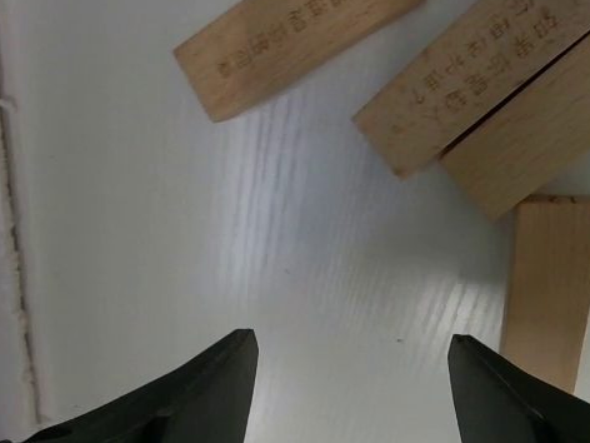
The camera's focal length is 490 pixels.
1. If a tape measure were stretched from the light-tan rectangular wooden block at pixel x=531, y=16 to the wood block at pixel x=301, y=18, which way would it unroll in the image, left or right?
Left.
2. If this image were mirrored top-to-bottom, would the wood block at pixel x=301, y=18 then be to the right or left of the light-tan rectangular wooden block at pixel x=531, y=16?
Left.
